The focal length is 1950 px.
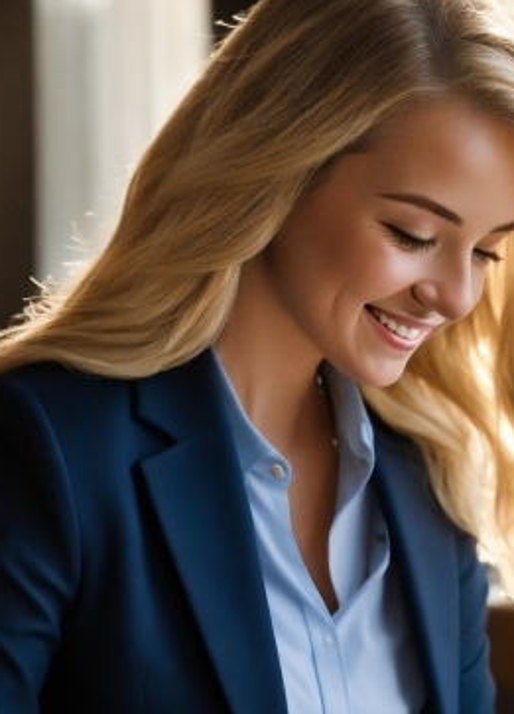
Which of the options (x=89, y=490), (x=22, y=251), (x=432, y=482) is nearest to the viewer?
(x=89, y=490)

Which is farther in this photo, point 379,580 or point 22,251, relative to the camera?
point 22,251

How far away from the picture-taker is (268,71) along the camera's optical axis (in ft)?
5.97

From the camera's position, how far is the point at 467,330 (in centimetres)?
210

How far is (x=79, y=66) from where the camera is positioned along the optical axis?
377cm

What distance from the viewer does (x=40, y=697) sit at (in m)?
1.69

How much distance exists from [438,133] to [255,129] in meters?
0.17

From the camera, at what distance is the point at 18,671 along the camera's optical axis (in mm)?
1585

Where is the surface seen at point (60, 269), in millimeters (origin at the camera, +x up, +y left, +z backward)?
(165, 373, -3758)

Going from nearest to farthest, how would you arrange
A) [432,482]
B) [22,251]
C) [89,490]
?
1. [89,490]
2. [432,482]
3. [22,251]

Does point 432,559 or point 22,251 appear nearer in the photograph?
point 432,559

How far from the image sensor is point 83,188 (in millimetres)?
3748

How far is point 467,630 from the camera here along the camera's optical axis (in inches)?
80.3

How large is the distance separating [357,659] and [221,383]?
307 mm

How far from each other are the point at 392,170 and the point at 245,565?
1.26 ft

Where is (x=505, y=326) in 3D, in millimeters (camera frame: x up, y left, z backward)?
(33, -265, -2080)

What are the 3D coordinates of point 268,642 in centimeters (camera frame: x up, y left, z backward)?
(-25, -1, -171)

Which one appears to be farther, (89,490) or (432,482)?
(432,482)

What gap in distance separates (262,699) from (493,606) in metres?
0.96

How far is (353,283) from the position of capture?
1817 mm

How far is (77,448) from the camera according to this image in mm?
1715

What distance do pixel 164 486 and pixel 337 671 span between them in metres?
0.28

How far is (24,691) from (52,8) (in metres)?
2.38
